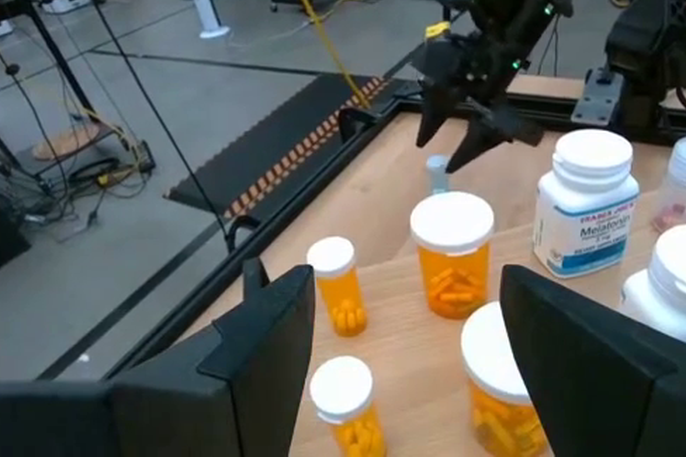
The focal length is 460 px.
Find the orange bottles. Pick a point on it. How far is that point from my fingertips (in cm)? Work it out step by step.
Where the fingertips would meet: pixel (406, 287), depth ≈ 11.0 cm
Orange bottles: pixel (453, 253), depth ≈ 23.9 cm
Forward = object depth - fingertip depth = 23.9 - 11.0 = 12.9 cm
Right of the fingertips ≈ 3.6 cm
Down from the fingertips ≈ 0.5 cm
Straight-line distance = sqrt(forward^2 + right^2 + down^2) = sqrt(12.9^2 + 3.6^2 + 0.5^2) = 13.4 cm
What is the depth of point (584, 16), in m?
3.46
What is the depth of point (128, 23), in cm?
515.0
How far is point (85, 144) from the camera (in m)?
2.59
